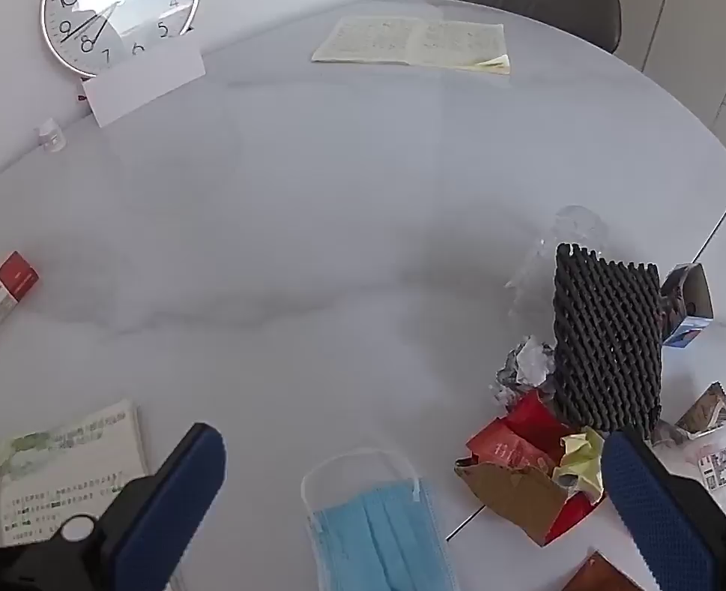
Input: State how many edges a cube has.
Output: Twelve
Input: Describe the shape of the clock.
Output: The clock is round.
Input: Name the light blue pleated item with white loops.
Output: A disposable face mask
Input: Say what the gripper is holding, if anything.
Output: Nothing
Input: Which has the larger depth value, the open notebook @ (x=411, y=41) or the spot @ (x=44, y=494)?
Output: open notebook
Input: Could you work out the distance between the open notebook @ (x=411, y=41) and the spot @ (x=44, y=494)? Report lengths in mm. Number only.
Output: 774
